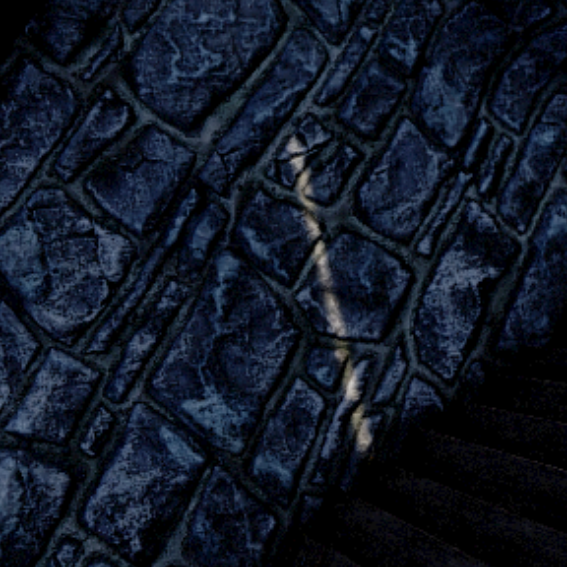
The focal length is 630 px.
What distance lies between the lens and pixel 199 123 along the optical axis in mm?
4192

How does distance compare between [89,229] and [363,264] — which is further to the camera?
[363,264]

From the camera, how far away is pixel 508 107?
5476 millimetres

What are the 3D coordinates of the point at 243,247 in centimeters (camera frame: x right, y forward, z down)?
(-29, 432, -26)

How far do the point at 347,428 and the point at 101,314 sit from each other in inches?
73.8

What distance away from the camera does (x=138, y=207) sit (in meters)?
3.98

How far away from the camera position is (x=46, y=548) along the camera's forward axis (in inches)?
145

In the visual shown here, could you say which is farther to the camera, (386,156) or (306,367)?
(386,156)

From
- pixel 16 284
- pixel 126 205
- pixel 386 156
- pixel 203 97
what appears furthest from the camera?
pixel 386 156

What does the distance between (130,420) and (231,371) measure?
0.72m

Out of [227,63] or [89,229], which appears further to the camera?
[227,63]

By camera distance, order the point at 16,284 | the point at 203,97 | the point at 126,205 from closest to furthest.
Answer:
the point at 16,284 → the point at 126,205 → the point at 203,97

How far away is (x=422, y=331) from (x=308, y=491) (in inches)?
55.0

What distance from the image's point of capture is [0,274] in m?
3.57

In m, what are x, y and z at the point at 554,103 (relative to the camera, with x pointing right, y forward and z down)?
(2.20, 5.67, -1.54)

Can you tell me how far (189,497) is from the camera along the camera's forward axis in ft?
13.5

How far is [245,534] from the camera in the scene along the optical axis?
14.0ft

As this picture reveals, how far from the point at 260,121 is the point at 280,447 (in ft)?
7.22

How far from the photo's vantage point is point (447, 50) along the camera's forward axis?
522cm

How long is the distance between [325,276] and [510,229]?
170cm

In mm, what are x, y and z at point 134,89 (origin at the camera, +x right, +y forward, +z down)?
(-986, 3978, -1293)

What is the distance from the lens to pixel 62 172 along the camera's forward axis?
12.3 feet

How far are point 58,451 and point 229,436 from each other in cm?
109
